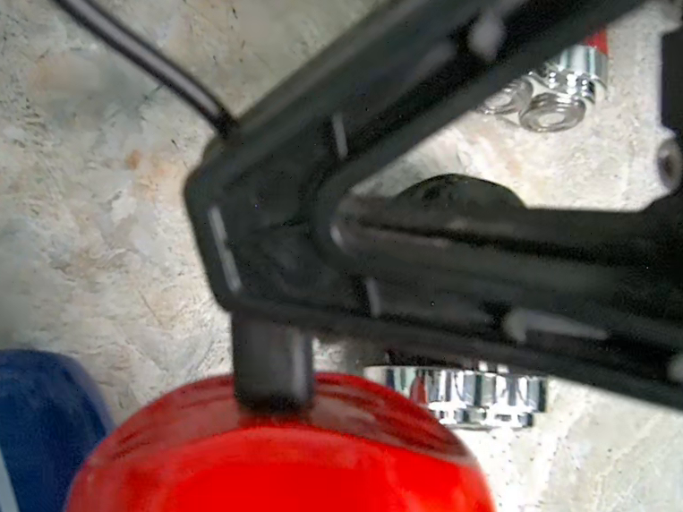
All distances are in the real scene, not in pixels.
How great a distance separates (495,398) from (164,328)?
90 millimetres

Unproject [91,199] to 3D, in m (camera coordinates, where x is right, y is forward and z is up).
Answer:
(-0.066, 0.152, 0.014)

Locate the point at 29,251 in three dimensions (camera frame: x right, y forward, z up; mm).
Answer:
(-78, 143, 1)

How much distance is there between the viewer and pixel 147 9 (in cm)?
16.6

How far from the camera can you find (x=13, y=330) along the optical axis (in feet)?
0.455

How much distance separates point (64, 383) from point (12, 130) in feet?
0.211

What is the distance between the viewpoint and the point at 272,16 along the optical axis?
18.5cm

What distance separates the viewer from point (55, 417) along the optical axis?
0.116 m

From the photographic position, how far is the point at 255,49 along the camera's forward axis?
0.592ft

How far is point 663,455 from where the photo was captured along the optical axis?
240 millimetres

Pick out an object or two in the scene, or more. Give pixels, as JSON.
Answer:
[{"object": "plug", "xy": [273, 366]}]

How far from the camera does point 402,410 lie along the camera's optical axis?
0.075 meters

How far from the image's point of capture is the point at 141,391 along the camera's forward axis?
0.151 m
